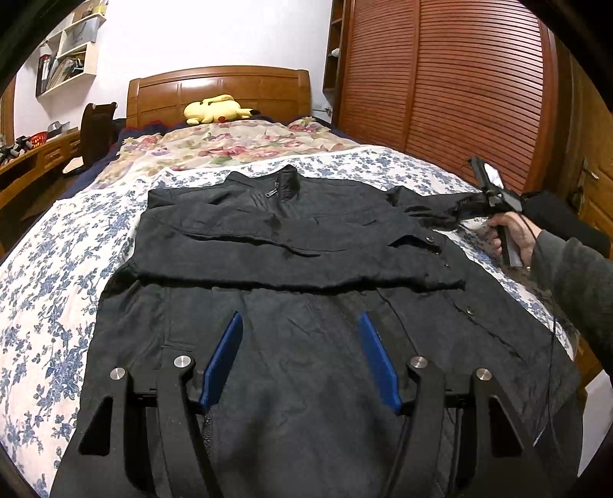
Calculate the distance from the spot at pixel (488, 261) to the spot at pixel (416, 258). [millimetres] Answer: approx. 196 mm
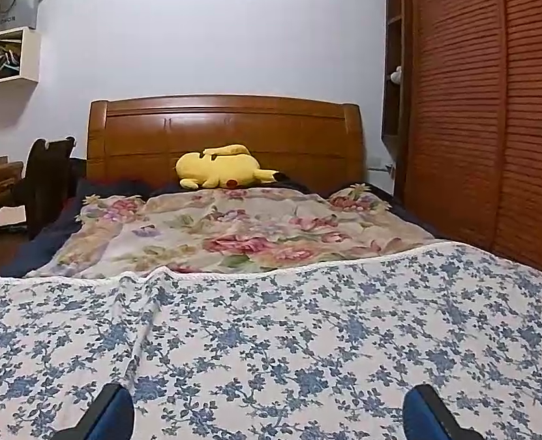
Calculate the distance from the spot at pixel (15, 346) to the spot at pixel (541, 367). [millimetres] Answer: approx. 904 mm
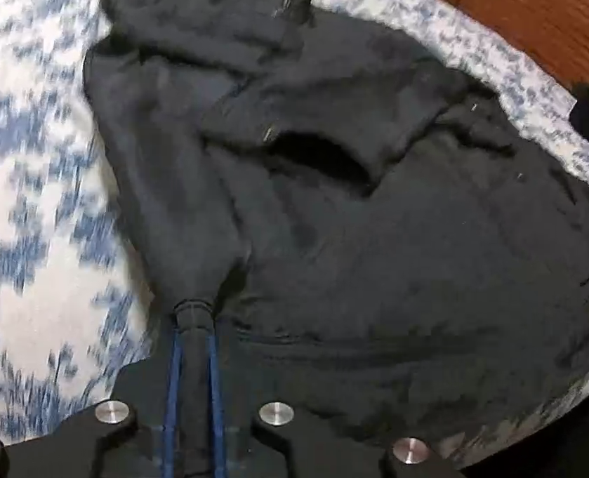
Calculate the distance from the spot at pixel (419, 149) to the spot at pixel (141, 100). [millimetres] Answer: approx. 233 mm
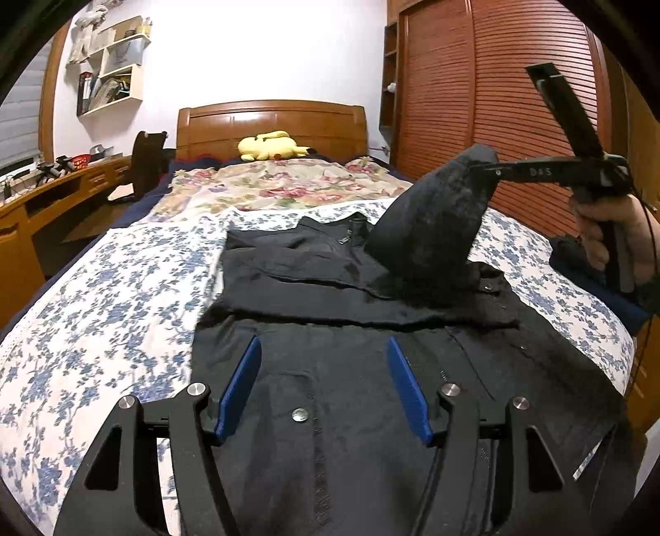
Calculate the distance from the spot at pixel (217, 121) to the spot at pixel (408, 79). [millimetres] Answer: approx. 1399 mm
